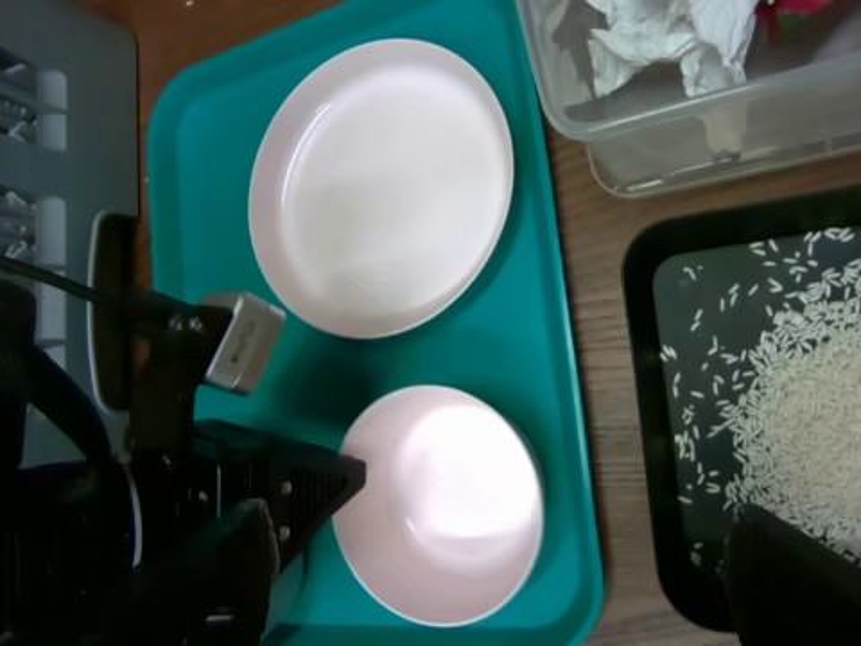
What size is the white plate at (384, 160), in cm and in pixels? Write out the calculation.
Real span ~ 18.6 cm
Edges: (312, 325), (448, 52)
Span in pixels = sqrt((448 - 312)**2 + (325 - 52)**2) = 305 px
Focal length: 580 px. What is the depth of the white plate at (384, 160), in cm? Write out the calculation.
Depth = focal length * real span / span in pixels = 580 * 18.6 / 305 = 35.4 cm
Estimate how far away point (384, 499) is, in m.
0.345
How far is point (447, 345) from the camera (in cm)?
35.2
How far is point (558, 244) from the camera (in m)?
0.320
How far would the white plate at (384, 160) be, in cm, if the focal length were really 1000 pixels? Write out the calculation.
Depth = focal length * real span / span in pixels = 1000 * 18.6 / 305 = 61.0 cm
